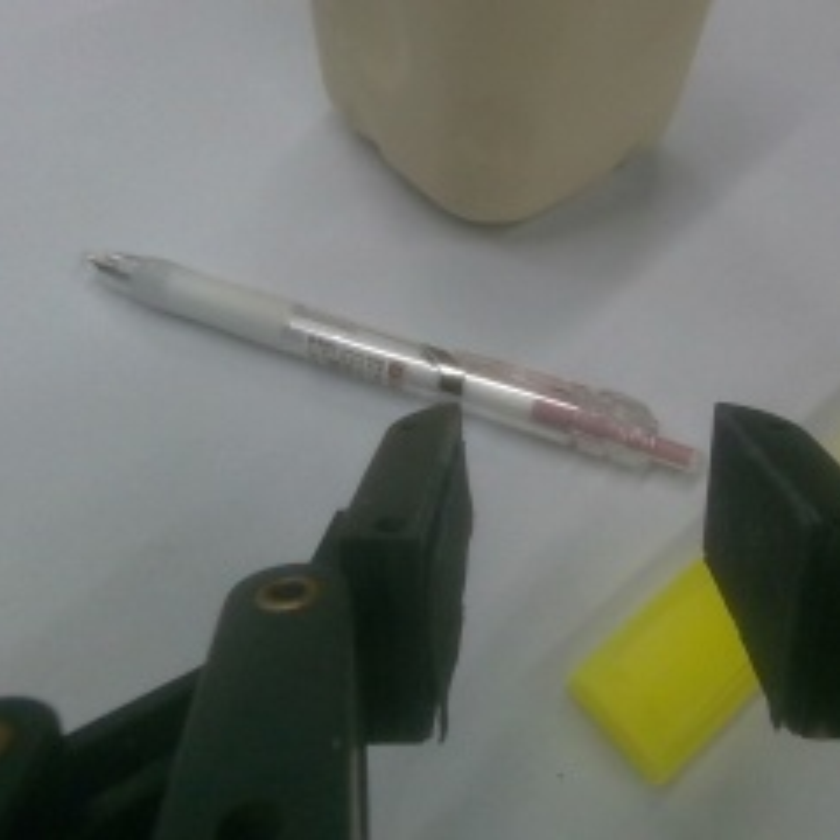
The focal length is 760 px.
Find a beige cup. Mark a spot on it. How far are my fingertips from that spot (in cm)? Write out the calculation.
Where the fingertips would meet: at (579, 470), depth ≈ 11.4 cm
Beige cup: at (505, 96), depth ≈ 16.1 cm
Forward = object depth - fingertip depth = 16.1 - 11.4 = 4.7 cm
Right of the fingertips ≈ -1.2 cm
Down from the fingertips ≈ -7.6 cm
Total distance = √(forward² + right² + down²) = √(4.7² + (-1.2)² + (-7.6)²) = 9.0 cm
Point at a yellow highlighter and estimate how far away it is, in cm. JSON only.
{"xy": [670, 677], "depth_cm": 13.3}
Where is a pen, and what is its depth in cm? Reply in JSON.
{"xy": [383, 355], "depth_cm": 16.8}
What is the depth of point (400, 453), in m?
0.092
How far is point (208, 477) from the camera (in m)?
0.158
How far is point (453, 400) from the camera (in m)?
0.168
